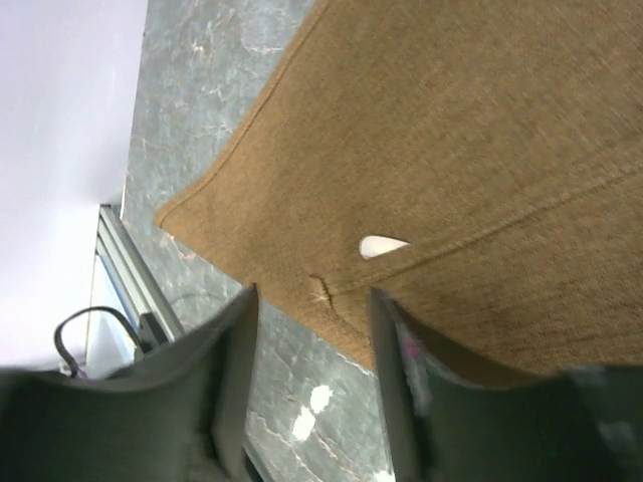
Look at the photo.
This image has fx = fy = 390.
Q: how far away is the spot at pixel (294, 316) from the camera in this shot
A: 23.1cm
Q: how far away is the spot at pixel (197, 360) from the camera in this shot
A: 8.1cm
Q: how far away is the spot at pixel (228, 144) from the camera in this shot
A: 27.8cm
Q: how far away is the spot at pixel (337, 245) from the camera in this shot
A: 20.4cm
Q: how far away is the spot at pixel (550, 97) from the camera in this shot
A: 12.7cm
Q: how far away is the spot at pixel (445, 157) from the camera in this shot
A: 15.6cm
